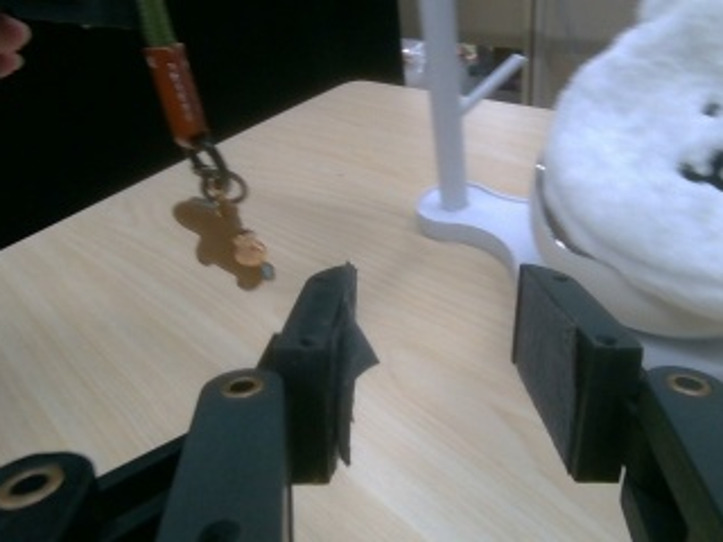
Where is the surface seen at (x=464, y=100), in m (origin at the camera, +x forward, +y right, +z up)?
(0.311, 0.066, 0.110)

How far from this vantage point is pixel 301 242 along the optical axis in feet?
1.25

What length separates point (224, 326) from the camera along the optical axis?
32.1 cm

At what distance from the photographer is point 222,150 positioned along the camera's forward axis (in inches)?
21.67

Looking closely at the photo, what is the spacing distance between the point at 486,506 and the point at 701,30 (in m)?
0.21

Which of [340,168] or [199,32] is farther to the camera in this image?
[199,32]

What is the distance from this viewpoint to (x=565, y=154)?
0.694ft

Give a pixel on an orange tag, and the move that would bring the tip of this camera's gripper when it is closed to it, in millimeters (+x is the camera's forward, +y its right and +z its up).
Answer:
(177, 86), offset (81, -86, 77)

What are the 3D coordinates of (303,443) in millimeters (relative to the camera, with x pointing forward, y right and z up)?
(75, -9, -26)

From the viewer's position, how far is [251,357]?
0.29m

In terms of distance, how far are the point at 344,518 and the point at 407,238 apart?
0.20 m

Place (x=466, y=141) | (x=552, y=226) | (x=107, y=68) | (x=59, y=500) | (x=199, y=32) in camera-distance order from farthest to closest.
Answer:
(x=199, y=32) > (x=107, y=68) > (x=466, y=141) > (x=552, y=226) > (x=59, y=500)

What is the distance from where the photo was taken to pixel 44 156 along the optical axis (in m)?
0.82

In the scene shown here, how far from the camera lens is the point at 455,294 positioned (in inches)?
11.97

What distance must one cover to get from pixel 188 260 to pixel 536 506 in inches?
11.78

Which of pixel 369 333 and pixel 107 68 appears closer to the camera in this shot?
pixel 369 333

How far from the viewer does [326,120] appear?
0.56 meters

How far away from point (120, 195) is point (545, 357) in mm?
509

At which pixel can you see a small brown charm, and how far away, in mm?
(224,240), 232 mm
